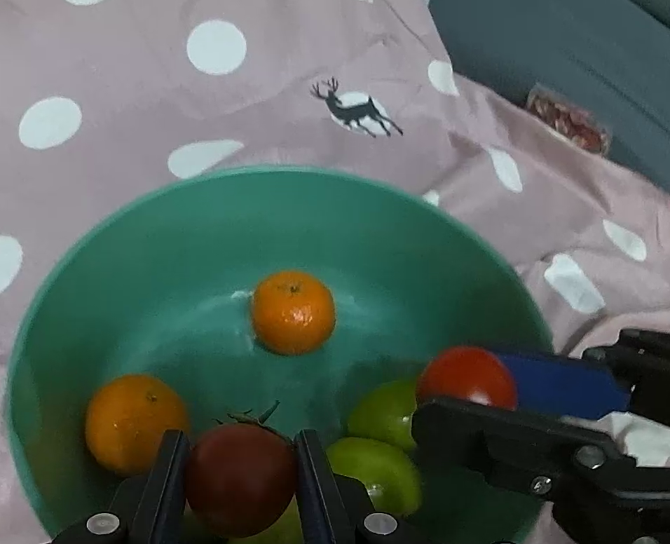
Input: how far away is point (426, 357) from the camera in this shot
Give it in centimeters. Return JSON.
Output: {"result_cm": 22.8}
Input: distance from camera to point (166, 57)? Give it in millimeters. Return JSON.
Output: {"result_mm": 414}
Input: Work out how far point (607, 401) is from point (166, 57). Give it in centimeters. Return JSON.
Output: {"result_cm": 48.9}
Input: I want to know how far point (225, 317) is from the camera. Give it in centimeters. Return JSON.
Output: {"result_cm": 22.8}
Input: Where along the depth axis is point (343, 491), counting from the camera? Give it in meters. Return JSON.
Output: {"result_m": 0.090}
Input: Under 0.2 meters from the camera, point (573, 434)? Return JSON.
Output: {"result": true}
